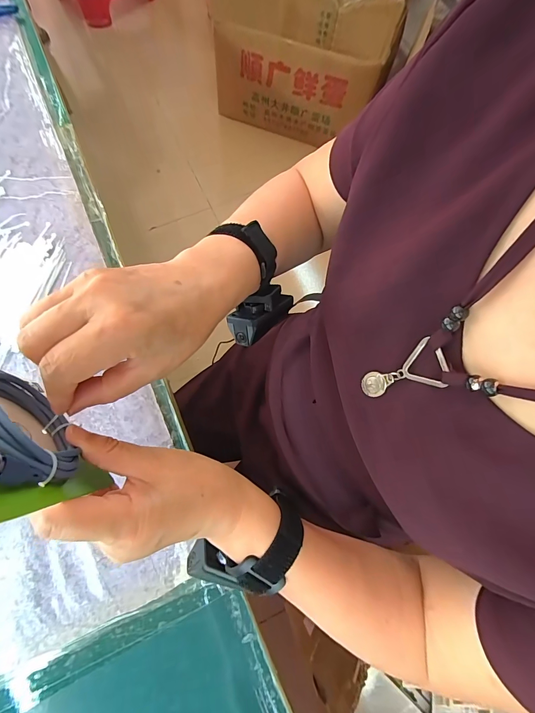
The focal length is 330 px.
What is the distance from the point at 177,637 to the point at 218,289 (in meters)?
0.32

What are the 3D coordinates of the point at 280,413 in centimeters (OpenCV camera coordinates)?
(1.3, 7.3, 41.6)

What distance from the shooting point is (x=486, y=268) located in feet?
0.59

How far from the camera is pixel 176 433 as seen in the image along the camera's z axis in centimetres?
34.1

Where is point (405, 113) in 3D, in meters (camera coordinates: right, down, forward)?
(0.079, -0.142, 0.205)

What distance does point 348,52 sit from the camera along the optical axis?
109.6cm

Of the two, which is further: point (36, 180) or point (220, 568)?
point (36, 180)

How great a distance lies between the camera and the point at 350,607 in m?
0.24

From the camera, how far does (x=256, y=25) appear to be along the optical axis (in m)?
1.07

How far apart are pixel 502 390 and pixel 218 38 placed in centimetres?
144.7

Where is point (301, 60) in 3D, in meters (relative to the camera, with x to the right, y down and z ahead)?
(0.103, -0.973, 1.129)

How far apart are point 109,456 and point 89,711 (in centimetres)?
26.8

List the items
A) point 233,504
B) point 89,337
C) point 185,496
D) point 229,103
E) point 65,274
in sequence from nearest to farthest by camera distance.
point 89,337, point 185,496, point 233,504, point 65,274, point 229,103

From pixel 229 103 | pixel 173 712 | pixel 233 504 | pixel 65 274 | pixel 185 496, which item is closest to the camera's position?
pixel 185 496

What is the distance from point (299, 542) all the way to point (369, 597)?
0.228 ft

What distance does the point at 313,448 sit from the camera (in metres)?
0.38

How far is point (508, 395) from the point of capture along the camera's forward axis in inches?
6.93

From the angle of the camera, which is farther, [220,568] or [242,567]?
[220,568]

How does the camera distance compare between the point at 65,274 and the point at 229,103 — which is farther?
the point at 229,103

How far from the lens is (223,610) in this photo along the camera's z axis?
0.30 meters

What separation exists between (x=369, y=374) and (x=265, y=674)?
0.930 feet

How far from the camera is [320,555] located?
0.826ft

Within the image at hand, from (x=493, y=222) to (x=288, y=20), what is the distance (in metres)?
1.29
